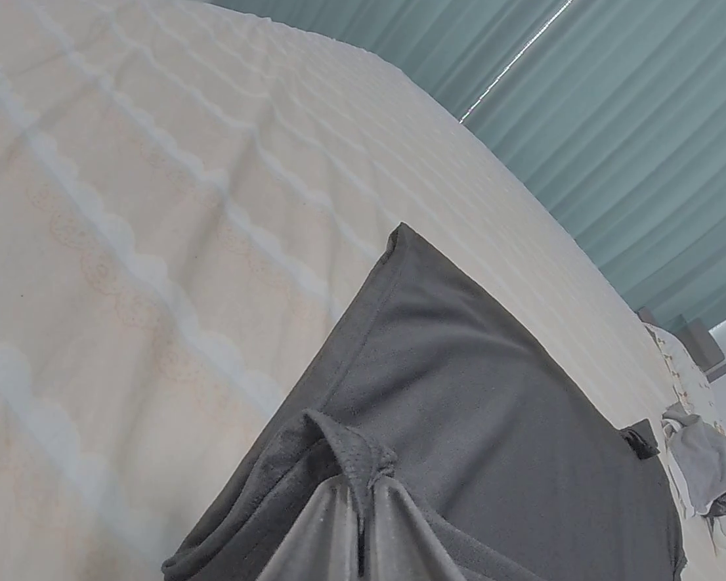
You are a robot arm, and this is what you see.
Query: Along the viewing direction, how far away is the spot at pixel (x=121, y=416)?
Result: 10.6cm
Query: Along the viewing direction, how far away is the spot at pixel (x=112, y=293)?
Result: 13.0cm
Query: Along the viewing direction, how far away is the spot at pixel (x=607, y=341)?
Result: 61.3cm
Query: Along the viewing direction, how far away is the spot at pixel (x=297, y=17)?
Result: 153.8cm
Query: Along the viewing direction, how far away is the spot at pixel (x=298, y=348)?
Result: 17.7cm
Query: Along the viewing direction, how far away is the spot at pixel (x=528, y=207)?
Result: 92.5cm
